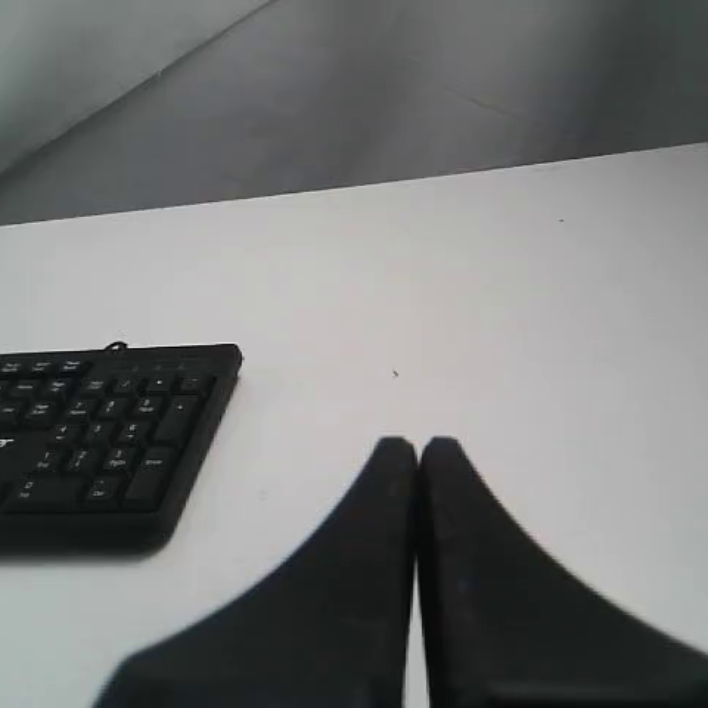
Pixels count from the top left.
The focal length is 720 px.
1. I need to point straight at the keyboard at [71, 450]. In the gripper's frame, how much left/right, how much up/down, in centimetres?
Left by 17.0 centimetres, then down by 11.6 centimetres.
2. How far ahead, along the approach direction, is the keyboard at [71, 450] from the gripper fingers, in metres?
About 0.227 metres.
